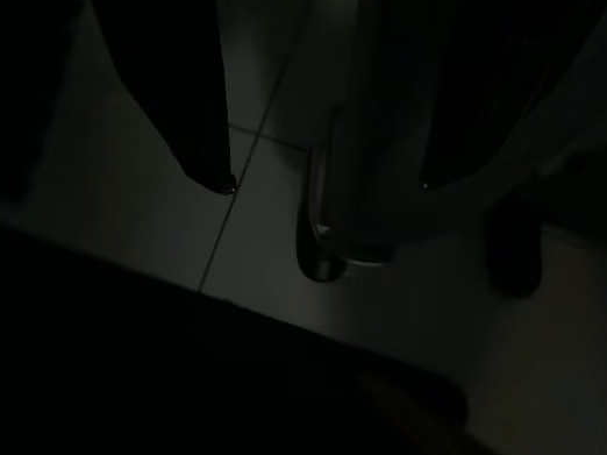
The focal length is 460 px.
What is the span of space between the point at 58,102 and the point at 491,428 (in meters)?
0.780

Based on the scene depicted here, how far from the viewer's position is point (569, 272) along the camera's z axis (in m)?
0.649

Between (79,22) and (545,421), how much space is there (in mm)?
901

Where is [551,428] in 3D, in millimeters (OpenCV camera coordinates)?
(335, 271, 616)

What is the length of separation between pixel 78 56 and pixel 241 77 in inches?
10.21

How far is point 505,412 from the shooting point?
616 mm

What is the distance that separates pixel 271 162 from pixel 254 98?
10.2cm

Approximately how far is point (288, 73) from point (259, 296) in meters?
0.330

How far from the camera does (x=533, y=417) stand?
0.617 metres

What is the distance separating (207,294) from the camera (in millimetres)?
632

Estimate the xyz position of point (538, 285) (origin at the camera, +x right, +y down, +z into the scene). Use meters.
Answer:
(0.314, 0.078, 0.617)

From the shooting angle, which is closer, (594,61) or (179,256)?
(594,61)

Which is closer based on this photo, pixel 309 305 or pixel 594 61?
pixel 594 61

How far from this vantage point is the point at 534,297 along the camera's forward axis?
64.3 cm

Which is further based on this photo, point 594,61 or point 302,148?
point 302,148

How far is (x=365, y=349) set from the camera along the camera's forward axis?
0.621 meters

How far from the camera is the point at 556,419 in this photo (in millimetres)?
618

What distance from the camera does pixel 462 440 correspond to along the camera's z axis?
381 mm

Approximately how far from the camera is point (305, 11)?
0.703 m

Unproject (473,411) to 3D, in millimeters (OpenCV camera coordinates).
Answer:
(229, 248, 615)

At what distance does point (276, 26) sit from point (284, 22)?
0.044ft
